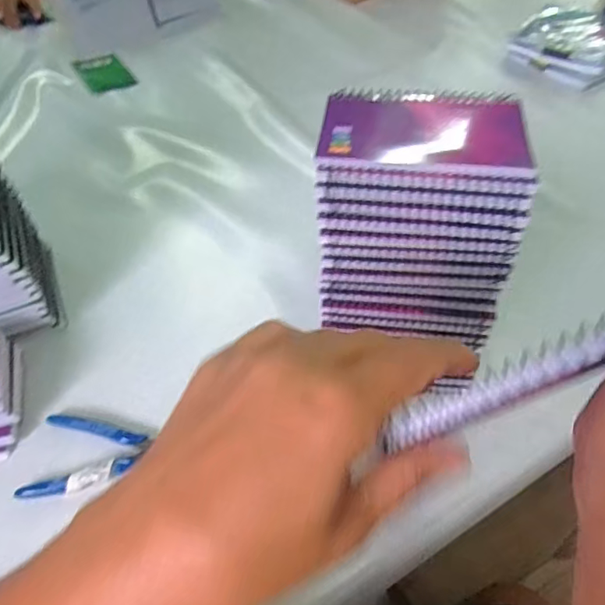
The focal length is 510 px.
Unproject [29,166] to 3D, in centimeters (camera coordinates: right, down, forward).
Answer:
(-36.9, -18.4, 68.6)

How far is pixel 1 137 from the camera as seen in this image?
712mm

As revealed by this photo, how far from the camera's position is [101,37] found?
0.905 metres

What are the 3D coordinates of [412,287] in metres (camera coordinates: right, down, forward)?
(0.078, -0.011, 0.361)

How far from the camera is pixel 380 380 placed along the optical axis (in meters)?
0.157

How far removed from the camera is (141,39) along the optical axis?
37.23 inches

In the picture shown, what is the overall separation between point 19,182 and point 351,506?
2.202ft

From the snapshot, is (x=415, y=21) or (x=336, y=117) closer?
(x=336, y=117)

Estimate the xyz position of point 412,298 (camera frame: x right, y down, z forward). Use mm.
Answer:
(81, -3, 371)

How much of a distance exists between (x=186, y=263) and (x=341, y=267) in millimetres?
270

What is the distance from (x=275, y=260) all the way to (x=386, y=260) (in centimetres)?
26.7

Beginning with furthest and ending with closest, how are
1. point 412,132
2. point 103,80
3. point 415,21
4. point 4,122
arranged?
1. point 415,21
2. point 103,80
3. point 4,122
4. point 412,132

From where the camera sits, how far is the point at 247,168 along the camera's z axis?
0.672m

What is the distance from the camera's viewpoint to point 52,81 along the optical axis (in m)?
0.812

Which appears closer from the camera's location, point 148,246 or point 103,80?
point 148,246

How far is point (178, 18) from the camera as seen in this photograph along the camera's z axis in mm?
967

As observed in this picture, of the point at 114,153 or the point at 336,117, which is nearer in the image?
the point at 336,117

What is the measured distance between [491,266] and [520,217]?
4.2 cm

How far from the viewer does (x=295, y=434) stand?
0.480ft

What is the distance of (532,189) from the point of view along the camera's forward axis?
29.6 cm

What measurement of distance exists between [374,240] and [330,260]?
37 mm

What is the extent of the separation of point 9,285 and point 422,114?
37.2 centimetres

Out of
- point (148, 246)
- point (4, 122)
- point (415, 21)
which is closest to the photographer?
point (148, 246)
